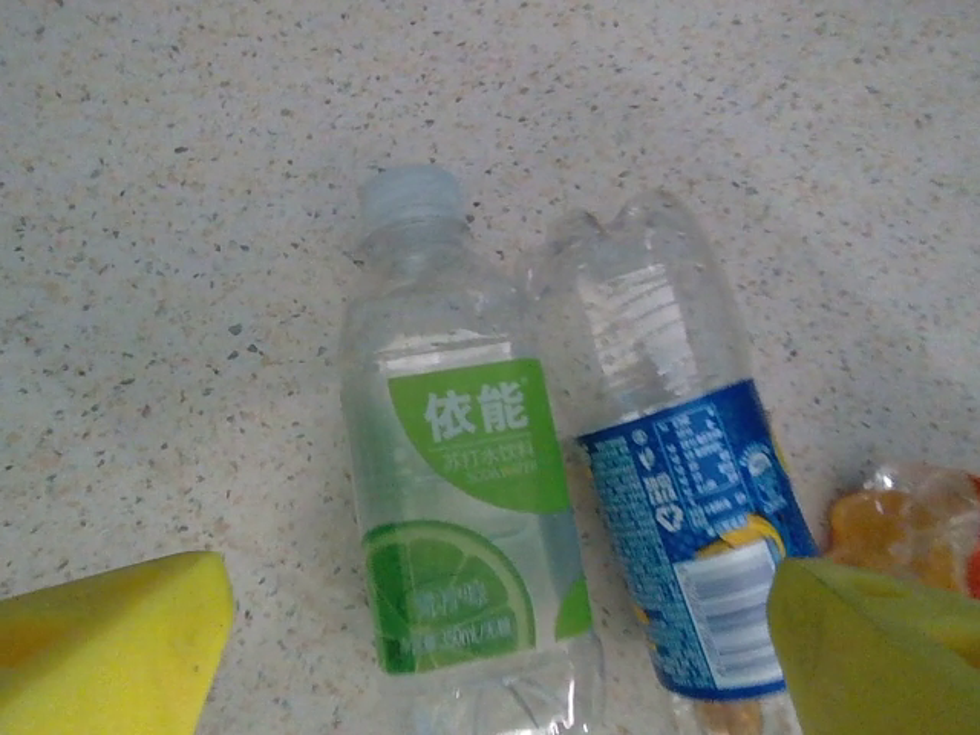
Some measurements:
In a left-right mirrored copy of this photo, which side shows the blue-labelled bottle at pixel x=640, y=333, left or right?
[1] right
[2] left
Answer:
2
If you counted objects on each side of the photo's vertical midline, which side's count, right or left, would include the blue-labelled bottle at pixel x=640, y=333?
[1] left
[2] right
Answer:
2
